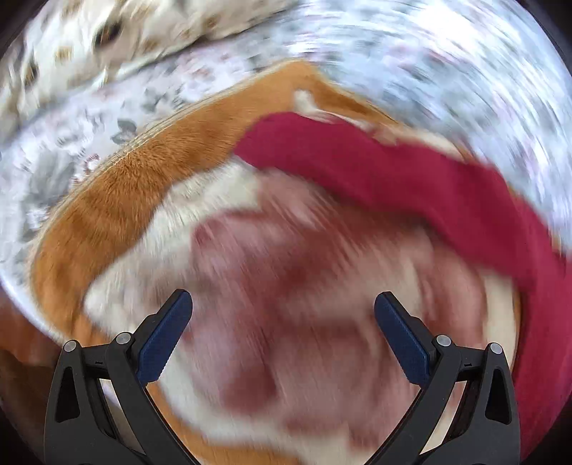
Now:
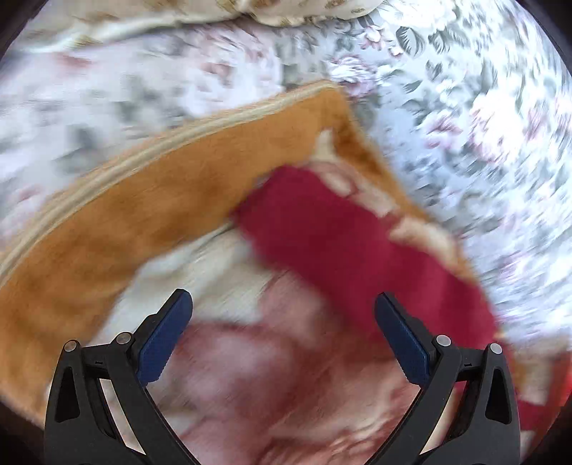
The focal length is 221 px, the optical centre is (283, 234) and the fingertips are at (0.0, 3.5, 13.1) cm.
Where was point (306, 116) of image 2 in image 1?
[276, 83]
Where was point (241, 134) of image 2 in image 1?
[226, 103]
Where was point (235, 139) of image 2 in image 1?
[222, 107]
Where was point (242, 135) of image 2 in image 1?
[227, 104]
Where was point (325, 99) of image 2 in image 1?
[290, 69]
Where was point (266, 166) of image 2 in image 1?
[252, 119]
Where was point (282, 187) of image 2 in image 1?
[267, 127]
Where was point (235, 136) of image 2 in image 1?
[222, 105]
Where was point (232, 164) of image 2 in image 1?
[224, 121]
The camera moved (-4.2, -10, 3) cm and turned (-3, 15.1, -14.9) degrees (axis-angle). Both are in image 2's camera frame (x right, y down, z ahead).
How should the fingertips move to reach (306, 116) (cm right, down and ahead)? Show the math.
In image 1: (276, 83)
Lens distortion: too large to triangulate
Depth ≈ 20.7 cm
Right of the camera ≈ 2.4 cm
Down from the camera ≈ -12.4 cm
From the fingertips = (right, down, depth) − fingertips = (2.4, -12.4, 20.7) − (0.0, 3.5, 13.1) = (2.4, -15.9, 7.6) cm
Between the fingers? no
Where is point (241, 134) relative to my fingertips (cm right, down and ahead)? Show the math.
In image 1: (226, 103)
Lens distortion: too large to triangulate
Depth ≈ 15.7 cm
Right of the camera ≈ -3.2 cm
Down from the camera ≈ -7.8 cm
From the fingertips = (right, down, depth) − fingertips = (-3.2, -7.8, 15.7) − (0.0, 3.5, 13.1) = (-3.2, -11.3, 2.6) cm
Between the fingers? no
